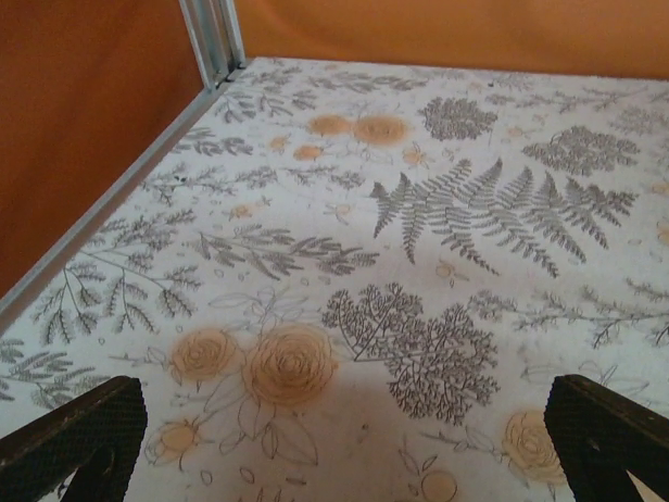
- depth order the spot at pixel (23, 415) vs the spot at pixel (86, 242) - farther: The spot at pixel (86, 242).
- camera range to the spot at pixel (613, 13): 352 mm.
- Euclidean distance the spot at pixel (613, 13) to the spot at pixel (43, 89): 447 mm.
